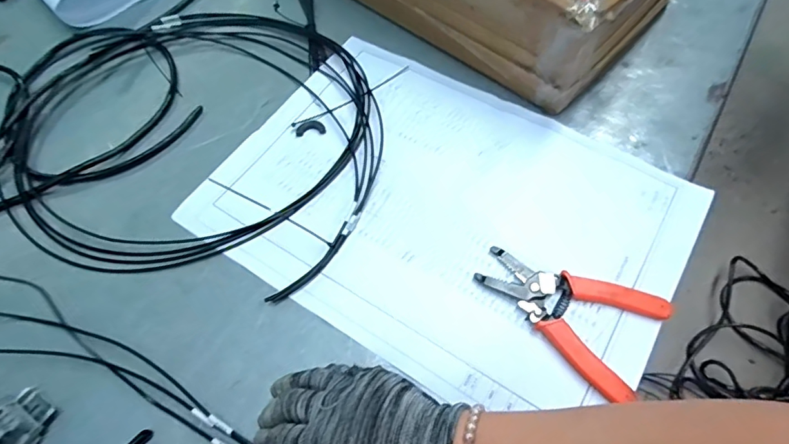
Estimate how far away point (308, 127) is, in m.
0.506
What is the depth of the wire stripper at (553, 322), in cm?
39.7
